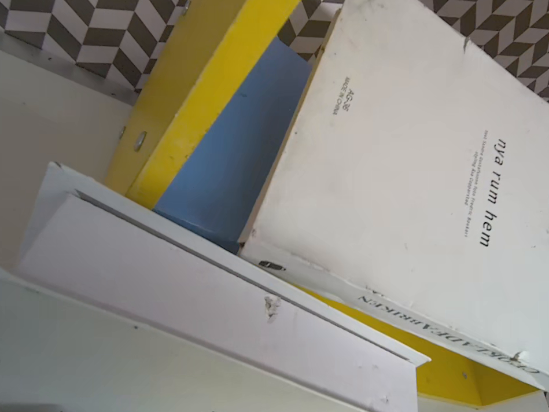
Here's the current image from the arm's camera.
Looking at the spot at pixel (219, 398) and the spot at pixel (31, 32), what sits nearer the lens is the spot at pixel (219, 398).
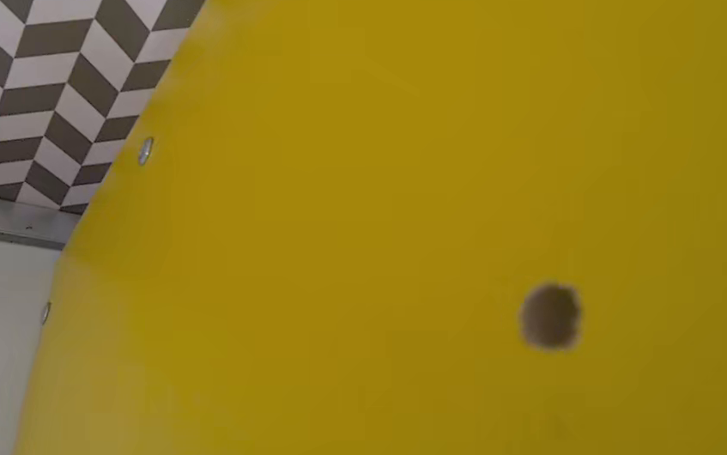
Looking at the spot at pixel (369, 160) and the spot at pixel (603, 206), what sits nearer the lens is the spot at pixel (603, 206).
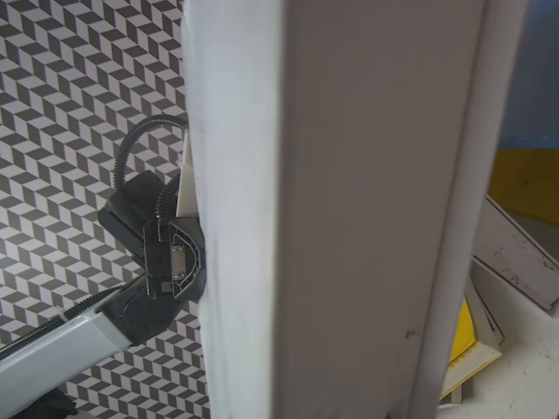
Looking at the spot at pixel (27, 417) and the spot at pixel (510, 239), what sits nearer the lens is the spot at pixel (510, 239).
